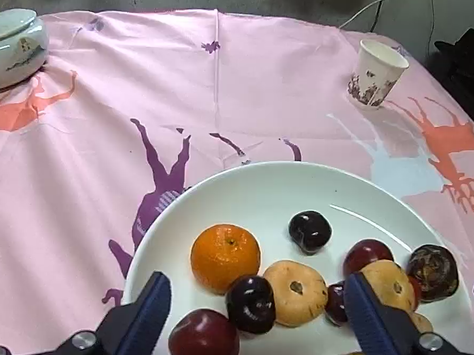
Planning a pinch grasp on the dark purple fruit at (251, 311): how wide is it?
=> 1.1 inches
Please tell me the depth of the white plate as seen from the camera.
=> 10.3 inches
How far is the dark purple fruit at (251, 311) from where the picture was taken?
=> 6.9 inches
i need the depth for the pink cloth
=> 8.8 inches
